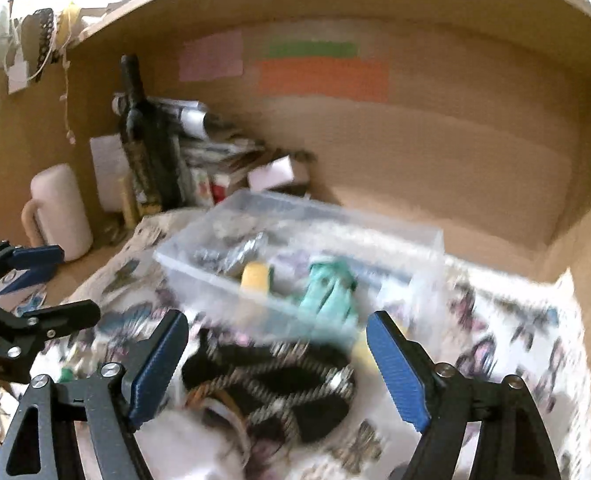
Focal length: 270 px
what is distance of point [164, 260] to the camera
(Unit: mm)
228 mm.

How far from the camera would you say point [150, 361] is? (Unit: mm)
I'd say 72 mm.

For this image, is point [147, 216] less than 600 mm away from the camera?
yes

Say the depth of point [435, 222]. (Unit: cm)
Estimated at 38.5 cm.

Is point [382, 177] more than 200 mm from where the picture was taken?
yes

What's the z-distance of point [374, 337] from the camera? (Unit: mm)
The depth is 105 mm.

